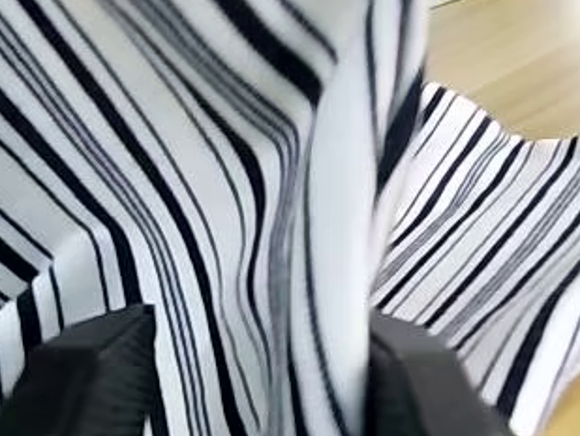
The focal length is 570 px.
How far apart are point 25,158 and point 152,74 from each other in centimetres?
3.6

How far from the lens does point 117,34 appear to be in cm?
11.1

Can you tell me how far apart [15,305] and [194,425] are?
0.168ft

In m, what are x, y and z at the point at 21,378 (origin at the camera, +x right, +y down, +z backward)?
(-0.034, 0.020, -0.068)

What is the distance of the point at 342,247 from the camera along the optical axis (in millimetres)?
77

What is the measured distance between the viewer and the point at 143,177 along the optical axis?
12.3 centimetres

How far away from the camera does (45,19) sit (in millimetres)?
110

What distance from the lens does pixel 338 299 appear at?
0.076 metres

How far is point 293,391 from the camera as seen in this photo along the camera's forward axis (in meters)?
0.074

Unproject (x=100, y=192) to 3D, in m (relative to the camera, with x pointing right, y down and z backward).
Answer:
(-0.043, -0.006, -0.125)

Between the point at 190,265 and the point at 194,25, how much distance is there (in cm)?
5.1

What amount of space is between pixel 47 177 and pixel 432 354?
0.093 m

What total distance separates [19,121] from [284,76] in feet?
0.192

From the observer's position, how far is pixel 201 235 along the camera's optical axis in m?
0.125

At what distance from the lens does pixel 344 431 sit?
72 mm

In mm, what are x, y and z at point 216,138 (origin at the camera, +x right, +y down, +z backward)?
(-15, -16, -117)

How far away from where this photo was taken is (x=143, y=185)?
0.406 ft

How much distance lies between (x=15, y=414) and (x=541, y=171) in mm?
189
